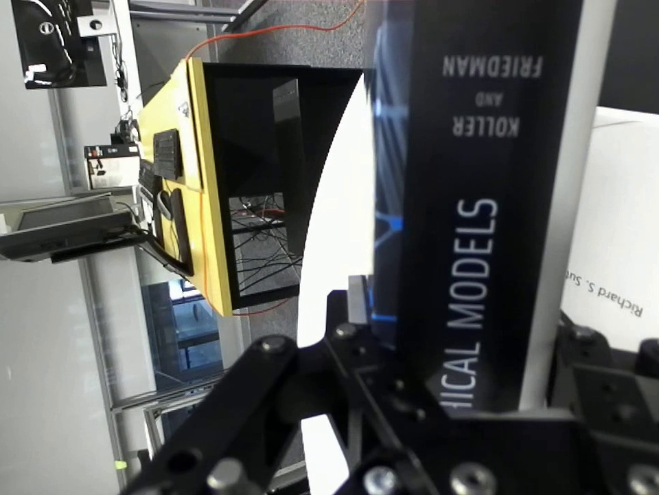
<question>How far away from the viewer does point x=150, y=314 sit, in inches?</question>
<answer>about 149.0 in</answer>
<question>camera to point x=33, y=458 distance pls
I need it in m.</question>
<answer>about 3.385 m</answer>
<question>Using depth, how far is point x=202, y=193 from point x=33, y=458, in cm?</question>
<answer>about 328.9 cm</answer>
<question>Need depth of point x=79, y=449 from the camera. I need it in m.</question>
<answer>about 3.525 m</answer>
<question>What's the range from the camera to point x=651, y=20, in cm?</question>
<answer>about 20.9 cm</answer>
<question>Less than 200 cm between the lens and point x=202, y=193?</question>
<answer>yes</answer>
